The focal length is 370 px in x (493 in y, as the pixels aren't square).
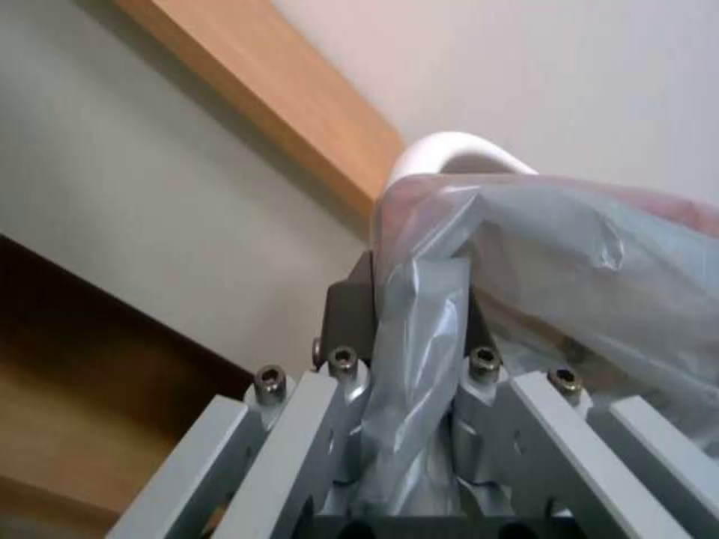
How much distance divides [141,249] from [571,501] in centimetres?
26.8

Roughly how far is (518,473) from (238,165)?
0.679ft

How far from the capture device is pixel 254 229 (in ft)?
0.84

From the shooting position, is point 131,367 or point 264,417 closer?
point 264,417

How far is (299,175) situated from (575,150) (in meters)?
0.58

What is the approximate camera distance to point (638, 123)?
62.2cm

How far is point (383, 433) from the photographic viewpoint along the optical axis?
8.9cm

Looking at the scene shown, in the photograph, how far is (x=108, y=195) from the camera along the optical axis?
0.23 meters

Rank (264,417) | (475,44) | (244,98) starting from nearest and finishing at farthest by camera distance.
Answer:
(264,417) → (244,98) → (475,44)

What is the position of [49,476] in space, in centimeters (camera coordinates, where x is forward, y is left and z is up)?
(36.6, 31.2, -15.7)

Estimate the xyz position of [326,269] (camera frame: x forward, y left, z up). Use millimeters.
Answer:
(275, 25, 0)

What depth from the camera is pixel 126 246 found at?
0.816ft

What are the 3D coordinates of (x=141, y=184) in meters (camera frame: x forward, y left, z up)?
(0.232, 0.139, 0.040)

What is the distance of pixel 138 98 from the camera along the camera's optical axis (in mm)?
211

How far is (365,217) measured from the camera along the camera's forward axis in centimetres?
25.3

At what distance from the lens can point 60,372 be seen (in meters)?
0.42

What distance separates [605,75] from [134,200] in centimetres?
66.9

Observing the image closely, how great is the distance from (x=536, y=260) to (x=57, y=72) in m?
0.25

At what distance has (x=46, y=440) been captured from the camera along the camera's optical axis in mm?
380

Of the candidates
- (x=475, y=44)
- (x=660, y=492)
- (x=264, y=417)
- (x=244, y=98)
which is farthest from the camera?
(x=475, y=44)

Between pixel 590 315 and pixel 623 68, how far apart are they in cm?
62.7

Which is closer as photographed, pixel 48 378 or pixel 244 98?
pixel 244 98

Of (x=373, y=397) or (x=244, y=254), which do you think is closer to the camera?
(x=373, y=397)
